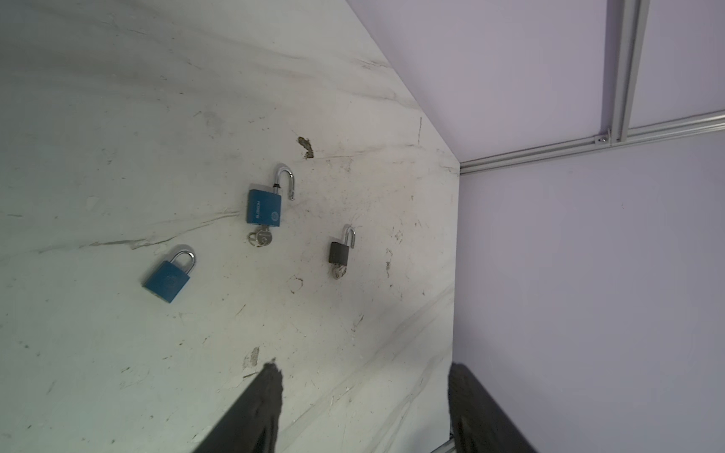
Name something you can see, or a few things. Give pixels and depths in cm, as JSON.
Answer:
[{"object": "closed blue padlock", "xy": [167, 276], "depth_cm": 24.4}, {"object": "open black padlock", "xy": [340, 252], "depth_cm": 41.6}, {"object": "open blue padlock", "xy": [265, 207], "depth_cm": 31.6}]

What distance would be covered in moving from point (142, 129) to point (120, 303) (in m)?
0.134

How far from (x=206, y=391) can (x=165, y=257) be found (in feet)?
0.403

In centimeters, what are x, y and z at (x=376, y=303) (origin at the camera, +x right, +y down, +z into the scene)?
(2.4, 12.2, 49.3)

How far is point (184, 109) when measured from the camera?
0.269 meters

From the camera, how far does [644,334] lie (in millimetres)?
592

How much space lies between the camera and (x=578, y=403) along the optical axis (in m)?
0.630

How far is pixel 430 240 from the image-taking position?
684 millimetres

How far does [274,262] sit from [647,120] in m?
0.854

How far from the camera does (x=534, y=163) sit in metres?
0.812

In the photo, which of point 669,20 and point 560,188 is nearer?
point 669,20

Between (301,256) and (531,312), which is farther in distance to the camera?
(531,312)

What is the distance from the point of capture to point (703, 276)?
561 mm

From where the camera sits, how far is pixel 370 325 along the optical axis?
0.478 m

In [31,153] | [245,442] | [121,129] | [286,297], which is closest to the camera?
[245,442]

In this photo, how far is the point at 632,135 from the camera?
66.8cm

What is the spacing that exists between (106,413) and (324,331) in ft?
0.735

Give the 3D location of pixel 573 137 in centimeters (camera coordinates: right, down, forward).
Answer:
(56.3, -22.3, 73.6)
